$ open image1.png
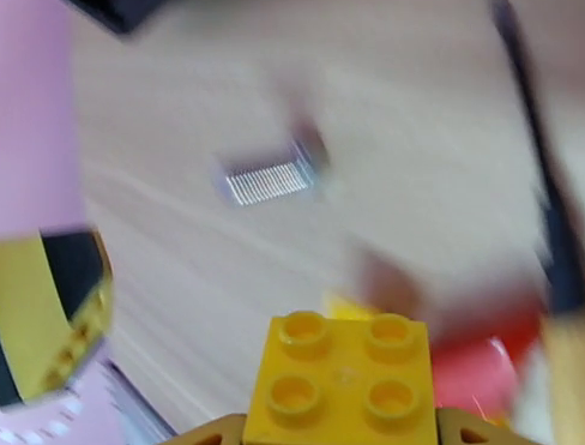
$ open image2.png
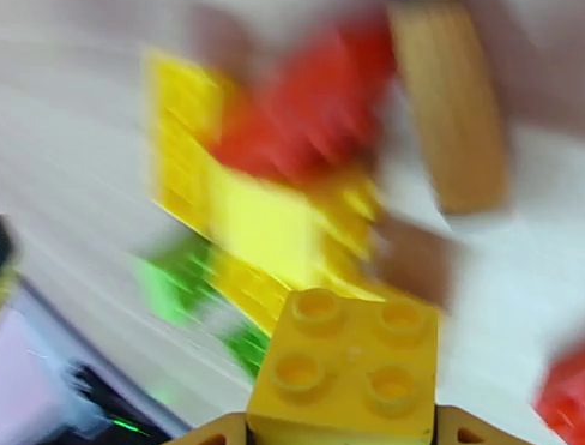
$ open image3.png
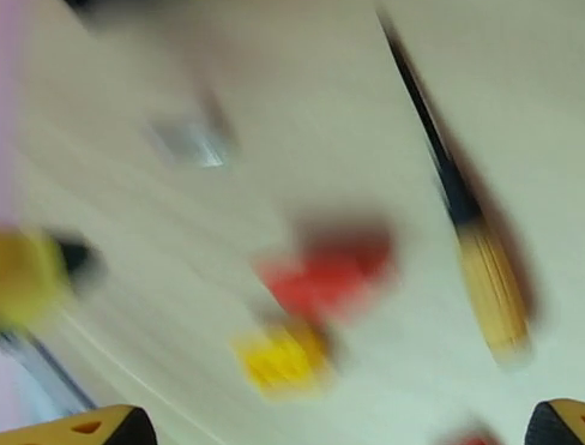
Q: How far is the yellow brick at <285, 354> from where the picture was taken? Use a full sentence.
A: The distance from the camera to the yellow brick at <285, 354> is 27.4 cm.
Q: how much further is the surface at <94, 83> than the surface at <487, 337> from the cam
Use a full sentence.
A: The difference in camera distance, the surface at <94, 83> minus the surface at <487, 337>, is 18.7 cm.
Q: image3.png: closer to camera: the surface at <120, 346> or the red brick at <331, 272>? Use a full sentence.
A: Comparing the surface at <120, 346> and the red brick at <331, 272>, the smaller distance from the camera belongs to the red brick at <331, 272>.
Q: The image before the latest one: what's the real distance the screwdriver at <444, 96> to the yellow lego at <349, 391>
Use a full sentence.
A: Taking depth into account, the screwdriver at <444, 96> and the yellow lego at <349, 391> are 6.9 cm apart.
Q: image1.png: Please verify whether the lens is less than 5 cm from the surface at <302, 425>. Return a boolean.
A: False
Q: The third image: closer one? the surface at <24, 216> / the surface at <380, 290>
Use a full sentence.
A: Between the surface at <24, 216> and the surface at <380, 290>, the one more in the foreground is the surface at <380, 290>.
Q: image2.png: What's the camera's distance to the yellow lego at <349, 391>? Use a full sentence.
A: The yellow lego at <349, 391> is at a depth of 8.2 cm.
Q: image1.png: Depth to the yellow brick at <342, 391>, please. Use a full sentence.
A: The estimated depth of the yellow brick at <342, 391> from the camera is 8.1 cm.
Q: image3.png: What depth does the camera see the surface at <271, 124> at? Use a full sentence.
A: Judging by eye, the surface at <271, 124> is 27.9 cm from the camera.
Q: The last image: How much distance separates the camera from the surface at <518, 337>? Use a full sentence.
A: The estimated depth of the surface at <518, 337> from the camera is 19.3 cm.
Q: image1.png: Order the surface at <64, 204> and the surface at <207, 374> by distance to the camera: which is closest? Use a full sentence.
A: In the depth comparison of the surface at <64, 204> and the surface at <207, 374>, the closer one is the surface at <207, 374>.
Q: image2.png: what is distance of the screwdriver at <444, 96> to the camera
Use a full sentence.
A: The camera is separated from the screwdriver at <444, 96> by 11.0 cm.
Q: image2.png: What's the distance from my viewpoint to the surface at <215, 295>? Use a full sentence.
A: The z-distance from the camera to the surface at <215, 295> is 22.7 cm.
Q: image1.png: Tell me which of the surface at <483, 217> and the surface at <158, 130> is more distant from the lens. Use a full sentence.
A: Of the surface at <483, 217> and the surface at <158, 130>, the camera is farther from the surface at <158, 130>.
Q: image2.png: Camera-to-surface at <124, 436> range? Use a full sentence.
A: The range from the camera to the surface at <124, 436> is 42.0 cm.
